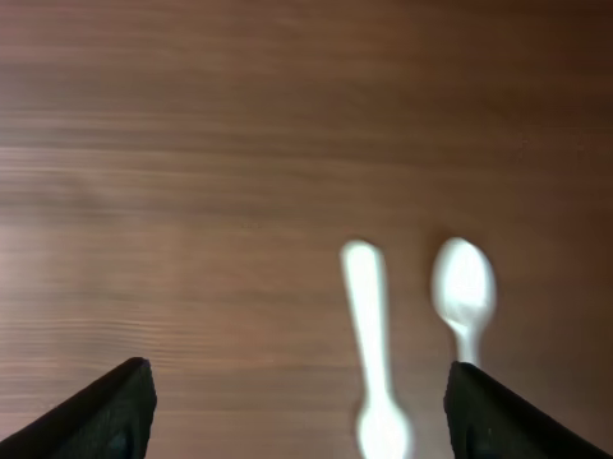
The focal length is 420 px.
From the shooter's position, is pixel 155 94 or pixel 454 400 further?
pixel 155 94

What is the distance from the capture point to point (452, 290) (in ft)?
0.945

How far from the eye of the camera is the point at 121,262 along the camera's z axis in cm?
26.8

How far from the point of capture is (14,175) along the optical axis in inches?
10.33

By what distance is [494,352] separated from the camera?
29.5 cm

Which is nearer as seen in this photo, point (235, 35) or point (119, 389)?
point (119, 389)

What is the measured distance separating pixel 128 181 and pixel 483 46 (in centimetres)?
27.0

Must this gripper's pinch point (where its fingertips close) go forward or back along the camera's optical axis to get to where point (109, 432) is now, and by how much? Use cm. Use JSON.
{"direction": "back", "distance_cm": 2.2}

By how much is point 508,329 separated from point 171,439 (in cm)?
24.3

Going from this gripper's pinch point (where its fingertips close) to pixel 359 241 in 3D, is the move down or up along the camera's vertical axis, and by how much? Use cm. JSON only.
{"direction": "up", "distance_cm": 2.6}

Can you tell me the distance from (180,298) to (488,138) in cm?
24.4

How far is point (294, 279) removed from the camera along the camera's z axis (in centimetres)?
28.0

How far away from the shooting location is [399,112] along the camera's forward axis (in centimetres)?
29.4

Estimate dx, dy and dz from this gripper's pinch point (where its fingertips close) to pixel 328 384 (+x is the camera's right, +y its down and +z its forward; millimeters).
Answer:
(17, 70, 186)

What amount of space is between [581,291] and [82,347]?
35.0 centimetres

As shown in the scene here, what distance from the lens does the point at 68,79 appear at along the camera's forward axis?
269 millimetres

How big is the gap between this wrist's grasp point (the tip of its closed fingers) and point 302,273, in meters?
0.186

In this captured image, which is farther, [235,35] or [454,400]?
[235,35]

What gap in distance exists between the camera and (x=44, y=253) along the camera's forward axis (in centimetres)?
26.3

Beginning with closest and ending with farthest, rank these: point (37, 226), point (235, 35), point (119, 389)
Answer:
point (119, 389)
point (37, 226)
point (235, 35)

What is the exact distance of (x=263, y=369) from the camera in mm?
276

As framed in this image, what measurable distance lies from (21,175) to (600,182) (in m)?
0.408

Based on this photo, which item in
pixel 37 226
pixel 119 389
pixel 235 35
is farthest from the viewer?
pixel 235 35

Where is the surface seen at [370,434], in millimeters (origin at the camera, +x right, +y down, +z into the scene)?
(44, 139, 281)

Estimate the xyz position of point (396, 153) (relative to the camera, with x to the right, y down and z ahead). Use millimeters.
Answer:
(63, -54, 293)

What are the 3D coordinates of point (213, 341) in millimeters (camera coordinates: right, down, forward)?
(-61, 74, 273)

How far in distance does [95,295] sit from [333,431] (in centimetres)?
18.2
